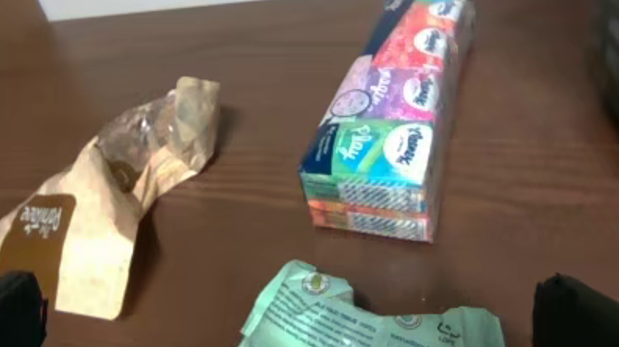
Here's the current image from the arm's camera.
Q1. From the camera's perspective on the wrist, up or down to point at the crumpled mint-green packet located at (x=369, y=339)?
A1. down

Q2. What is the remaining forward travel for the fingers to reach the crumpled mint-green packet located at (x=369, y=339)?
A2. 6.8cm

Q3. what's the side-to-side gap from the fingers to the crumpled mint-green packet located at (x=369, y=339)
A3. 3.3cm to the right

